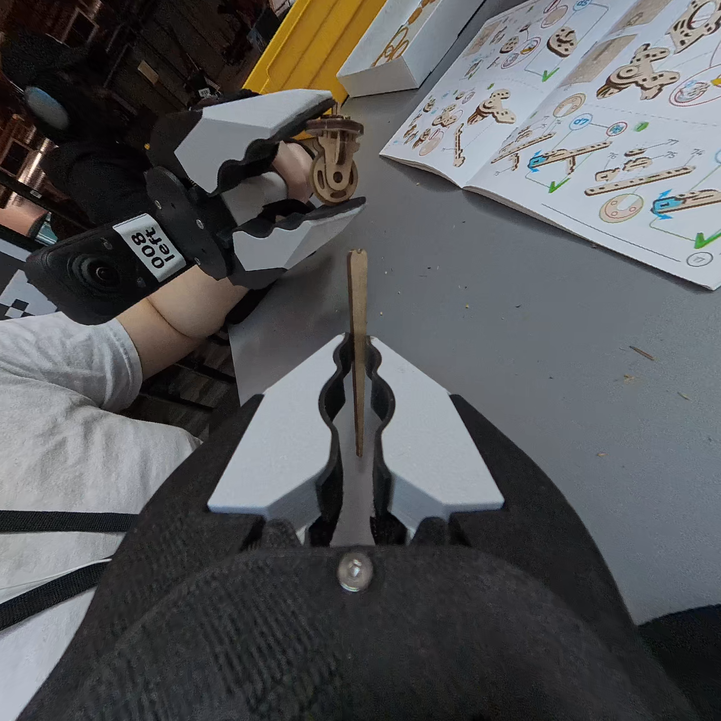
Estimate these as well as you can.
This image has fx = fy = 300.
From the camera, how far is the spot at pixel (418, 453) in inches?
3.0
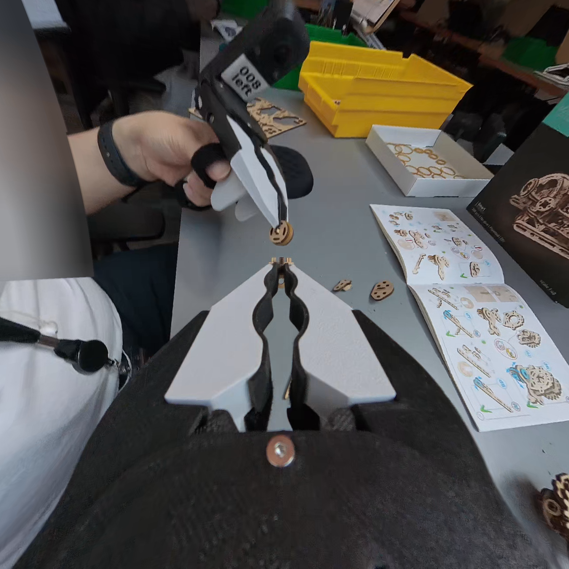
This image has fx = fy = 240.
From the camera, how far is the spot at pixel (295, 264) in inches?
11.2
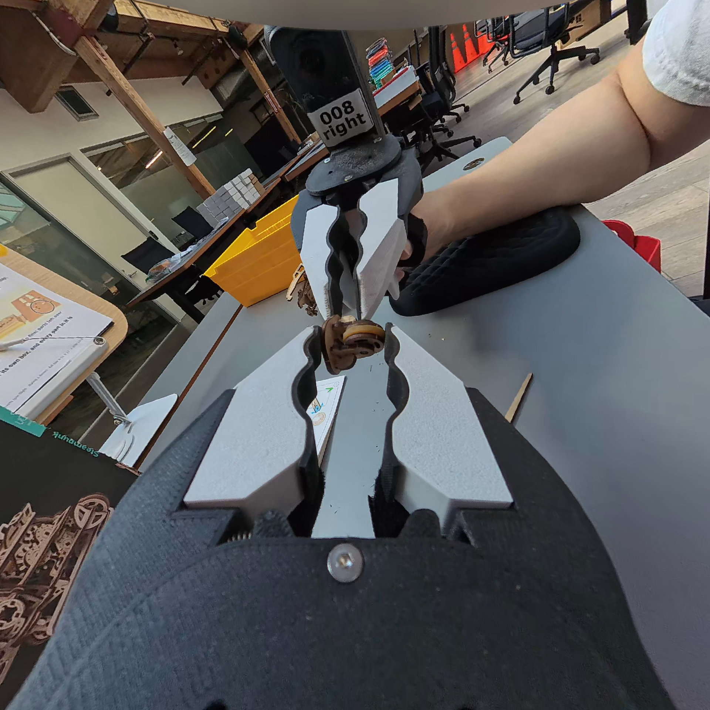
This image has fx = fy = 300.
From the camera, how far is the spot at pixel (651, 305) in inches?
7.6
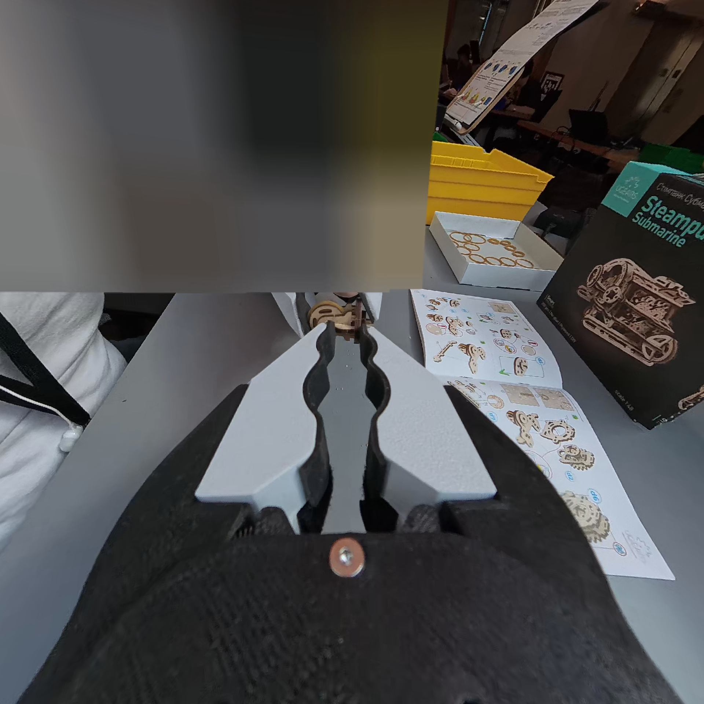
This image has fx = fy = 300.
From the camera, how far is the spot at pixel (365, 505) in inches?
7.7
